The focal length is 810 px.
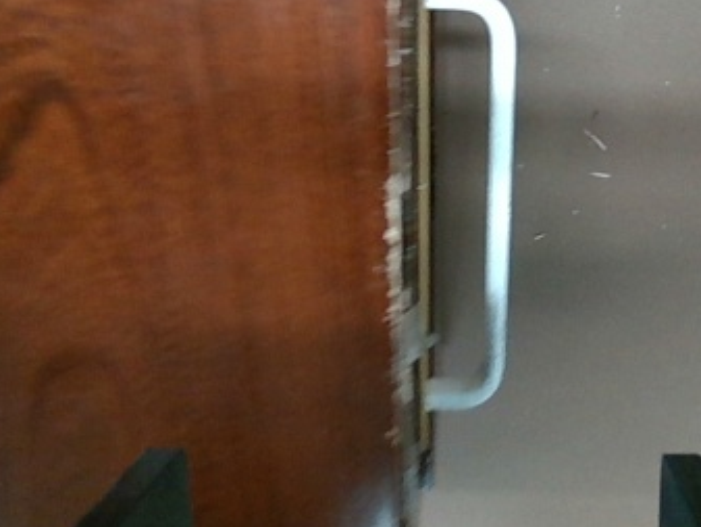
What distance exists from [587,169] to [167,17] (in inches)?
10.93

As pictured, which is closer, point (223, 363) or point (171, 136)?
point (171, 136)

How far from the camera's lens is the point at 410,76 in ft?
0.804

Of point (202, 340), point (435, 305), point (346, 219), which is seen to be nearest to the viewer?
point (346, 219)

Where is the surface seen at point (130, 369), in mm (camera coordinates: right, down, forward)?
(-71, 34, 279)

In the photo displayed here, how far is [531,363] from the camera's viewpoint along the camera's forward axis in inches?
19.39

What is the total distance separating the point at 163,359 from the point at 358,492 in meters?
0.081

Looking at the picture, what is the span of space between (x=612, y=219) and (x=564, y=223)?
2.7cm

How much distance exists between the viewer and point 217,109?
0.238 m

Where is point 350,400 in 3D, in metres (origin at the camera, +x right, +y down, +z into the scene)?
(0.001, 0.045, 0.274)

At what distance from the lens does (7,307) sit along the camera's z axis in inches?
10.82

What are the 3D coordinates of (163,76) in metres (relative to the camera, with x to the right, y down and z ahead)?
(-0.053, -0.054, 0.236)

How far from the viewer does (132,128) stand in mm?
244

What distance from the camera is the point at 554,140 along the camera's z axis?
43.3 centimetres

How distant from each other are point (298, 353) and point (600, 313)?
10.32 inches

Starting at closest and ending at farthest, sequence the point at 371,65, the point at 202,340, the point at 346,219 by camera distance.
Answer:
the point at 371,65, the point at 346,219, the point at 202,340

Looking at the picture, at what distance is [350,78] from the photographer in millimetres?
229

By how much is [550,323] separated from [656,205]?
0.096m

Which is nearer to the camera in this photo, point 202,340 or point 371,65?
point 371,65

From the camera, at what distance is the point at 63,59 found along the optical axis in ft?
0.782

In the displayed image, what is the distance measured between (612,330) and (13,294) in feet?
1.096

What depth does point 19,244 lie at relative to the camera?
0.869 feet

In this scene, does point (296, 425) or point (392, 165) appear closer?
point (392, 165)
